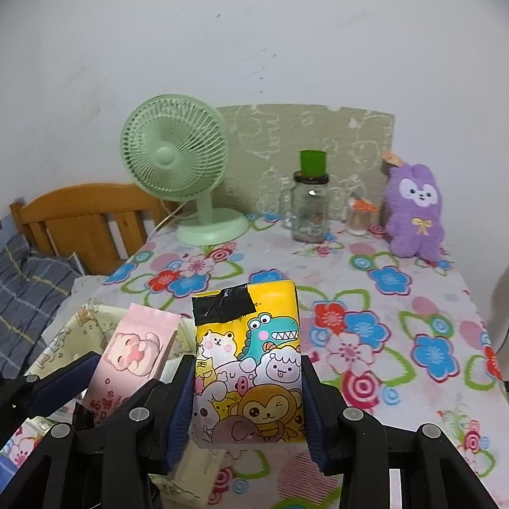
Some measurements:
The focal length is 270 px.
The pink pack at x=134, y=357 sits 13.8 cm from the camera.
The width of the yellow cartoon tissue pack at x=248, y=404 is 4.4 cm.
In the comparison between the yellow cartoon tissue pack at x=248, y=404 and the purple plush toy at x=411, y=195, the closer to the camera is the yellow cartoon tissue pack.
